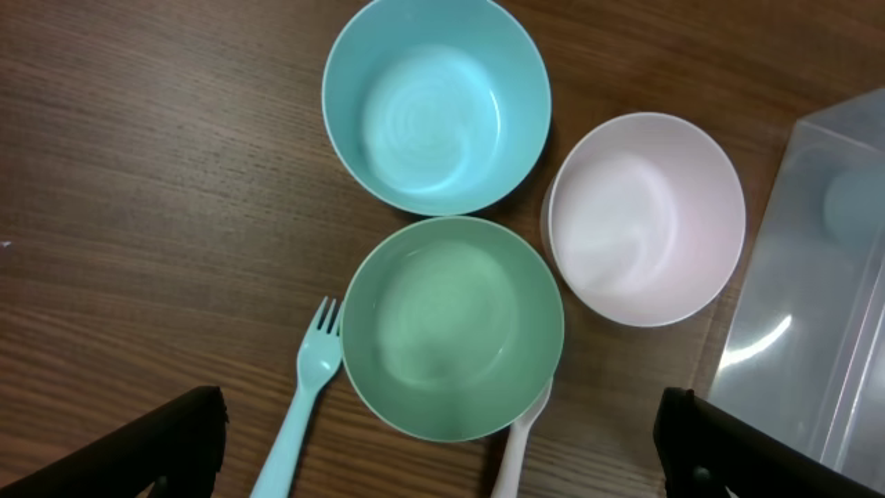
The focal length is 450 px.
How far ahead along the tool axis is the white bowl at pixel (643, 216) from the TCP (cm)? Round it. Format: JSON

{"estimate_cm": 20}

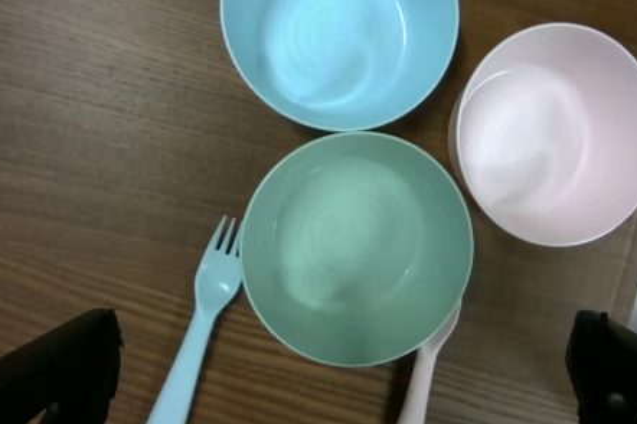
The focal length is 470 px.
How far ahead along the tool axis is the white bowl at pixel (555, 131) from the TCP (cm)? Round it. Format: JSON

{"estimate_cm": 20}

